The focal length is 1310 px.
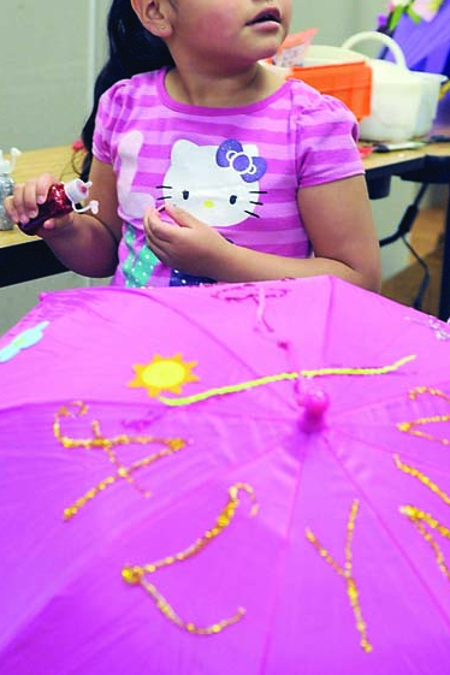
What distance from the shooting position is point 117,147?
1.87 meters

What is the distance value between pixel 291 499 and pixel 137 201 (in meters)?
0.96

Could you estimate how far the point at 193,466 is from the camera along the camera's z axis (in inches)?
37.9

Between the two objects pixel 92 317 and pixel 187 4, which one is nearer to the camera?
pixel 92 317

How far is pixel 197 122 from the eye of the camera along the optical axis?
180 cm

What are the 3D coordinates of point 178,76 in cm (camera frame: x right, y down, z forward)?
(-7, -37, 188)

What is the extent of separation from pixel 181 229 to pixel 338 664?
818 millimetres

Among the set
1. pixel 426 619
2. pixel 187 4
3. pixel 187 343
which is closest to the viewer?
pixel 426 619

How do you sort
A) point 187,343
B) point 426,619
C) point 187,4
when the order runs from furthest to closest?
point 187,4 → point 187,343 → point 426,619

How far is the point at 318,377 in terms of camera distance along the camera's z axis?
3.44 ft

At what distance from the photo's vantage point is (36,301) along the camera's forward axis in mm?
3357

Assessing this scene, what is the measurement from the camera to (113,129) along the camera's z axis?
1.90m

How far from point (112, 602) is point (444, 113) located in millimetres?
2671

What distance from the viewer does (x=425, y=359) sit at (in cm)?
115

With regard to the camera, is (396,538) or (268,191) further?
(268,191)

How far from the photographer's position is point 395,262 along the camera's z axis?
5.03 m

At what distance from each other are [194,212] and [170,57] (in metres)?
0.34

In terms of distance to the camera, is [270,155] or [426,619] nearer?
[426,619]

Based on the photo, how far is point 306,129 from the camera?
1757 mm

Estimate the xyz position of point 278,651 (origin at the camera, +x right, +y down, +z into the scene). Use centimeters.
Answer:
(4, 21, 89)

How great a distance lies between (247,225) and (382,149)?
98cm

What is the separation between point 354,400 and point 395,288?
3.74 meters

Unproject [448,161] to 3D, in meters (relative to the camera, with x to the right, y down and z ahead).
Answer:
(0.46, -0.36, 2.70)
